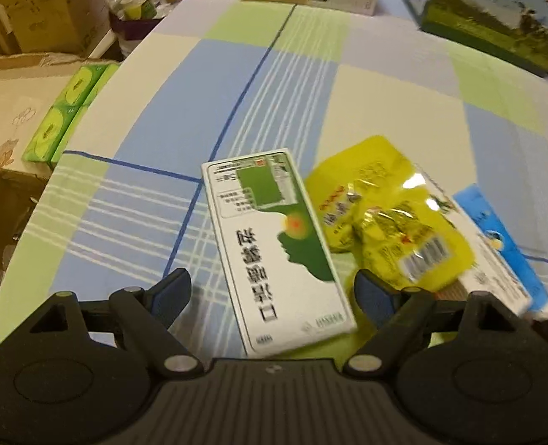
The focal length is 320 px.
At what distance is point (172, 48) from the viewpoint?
280mm

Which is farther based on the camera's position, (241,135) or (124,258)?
(241,135)

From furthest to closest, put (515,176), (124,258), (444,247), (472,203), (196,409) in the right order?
(515,176), (472,203), (124,258), (444,247), (196,409)

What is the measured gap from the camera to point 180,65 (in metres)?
0.268

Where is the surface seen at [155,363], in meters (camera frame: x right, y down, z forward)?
(-0.026, 0.032, 0.062)

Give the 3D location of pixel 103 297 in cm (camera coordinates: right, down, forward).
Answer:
(-10.5, 4.8, 17.0)

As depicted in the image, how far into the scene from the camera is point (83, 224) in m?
0.190

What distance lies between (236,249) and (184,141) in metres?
0.112

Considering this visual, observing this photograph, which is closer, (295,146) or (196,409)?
(196,409)

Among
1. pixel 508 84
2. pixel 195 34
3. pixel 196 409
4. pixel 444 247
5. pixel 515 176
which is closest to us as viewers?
pixel 196 409

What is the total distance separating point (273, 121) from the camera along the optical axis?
0.798ft

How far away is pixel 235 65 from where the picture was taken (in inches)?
10.72

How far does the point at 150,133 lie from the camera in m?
0.228

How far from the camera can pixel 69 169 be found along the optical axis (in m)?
0.208

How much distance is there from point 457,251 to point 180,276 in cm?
13.6

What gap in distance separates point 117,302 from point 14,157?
719 millimetres

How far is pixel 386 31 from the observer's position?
0.332 meters

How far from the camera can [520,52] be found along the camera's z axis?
0.329m

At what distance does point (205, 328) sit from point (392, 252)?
0.372 ft

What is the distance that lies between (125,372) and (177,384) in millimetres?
12

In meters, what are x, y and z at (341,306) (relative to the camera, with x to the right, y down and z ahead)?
(0.033, 0.042, 0.152)

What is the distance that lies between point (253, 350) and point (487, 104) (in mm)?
358

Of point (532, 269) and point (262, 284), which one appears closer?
point (262, 284)
